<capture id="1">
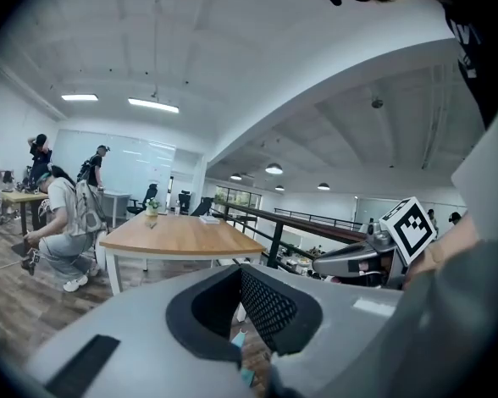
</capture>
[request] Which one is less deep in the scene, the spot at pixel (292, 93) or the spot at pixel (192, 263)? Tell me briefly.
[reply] The closer one is the spot at pixel (292, 93).
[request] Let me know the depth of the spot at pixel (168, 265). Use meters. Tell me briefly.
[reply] The camera is 1.49m from the spot at pixel (168, 265).
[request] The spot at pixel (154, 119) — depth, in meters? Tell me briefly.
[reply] About 2.94m.
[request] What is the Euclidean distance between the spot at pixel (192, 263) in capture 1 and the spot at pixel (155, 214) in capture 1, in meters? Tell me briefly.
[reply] About 1.01m.
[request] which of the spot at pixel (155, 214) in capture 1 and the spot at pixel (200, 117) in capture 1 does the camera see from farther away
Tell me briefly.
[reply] Looks like the spot at pixel (200, 117) in capture 1.
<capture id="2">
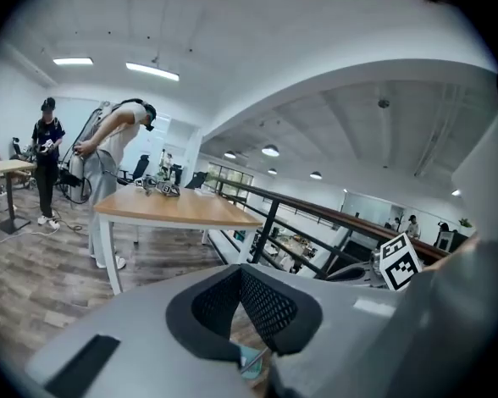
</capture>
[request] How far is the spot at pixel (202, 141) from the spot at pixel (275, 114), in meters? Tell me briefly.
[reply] Estimated: 2.60m.
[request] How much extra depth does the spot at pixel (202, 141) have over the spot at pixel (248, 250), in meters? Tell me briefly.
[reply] The spot at pixel (202, 141) is 3.05m farther back.
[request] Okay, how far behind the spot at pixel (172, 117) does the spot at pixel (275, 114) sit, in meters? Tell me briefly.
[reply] About 0.78m.
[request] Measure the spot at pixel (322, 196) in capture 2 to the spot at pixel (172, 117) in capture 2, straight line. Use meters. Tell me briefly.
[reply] They're about 7.34m apart.
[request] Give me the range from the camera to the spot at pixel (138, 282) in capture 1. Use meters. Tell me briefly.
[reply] The camera is 0.97m from the spot at pixel (138, 282) in capture 1.
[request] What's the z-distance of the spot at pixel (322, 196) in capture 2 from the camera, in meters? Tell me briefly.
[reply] Close to 6.34m.
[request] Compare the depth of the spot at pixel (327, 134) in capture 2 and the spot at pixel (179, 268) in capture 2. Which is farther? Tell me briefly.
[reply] The spot at pixel (327, 134) in capture 2, I'd say.
